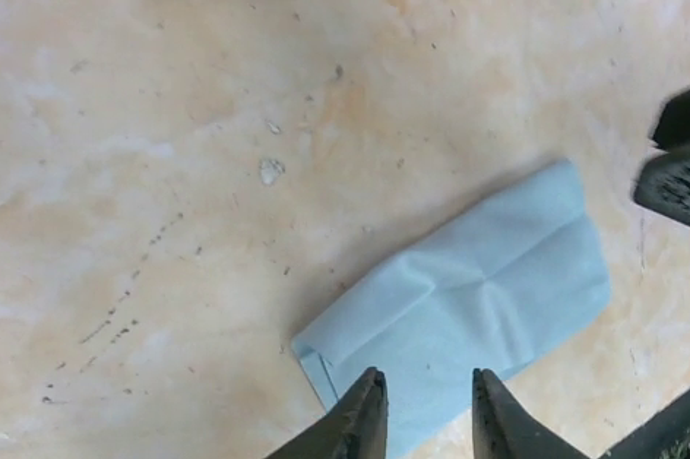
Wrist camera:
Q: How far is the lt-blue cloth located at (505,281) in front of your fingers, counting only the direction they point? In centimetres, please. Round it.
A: 7 centimeters
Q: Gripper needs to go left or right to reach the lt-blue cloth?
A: Right
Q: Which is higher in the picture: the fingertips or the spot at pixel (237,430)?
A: The fingertips
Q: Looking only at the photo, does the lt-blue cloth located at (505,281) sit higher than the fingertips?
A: Yes
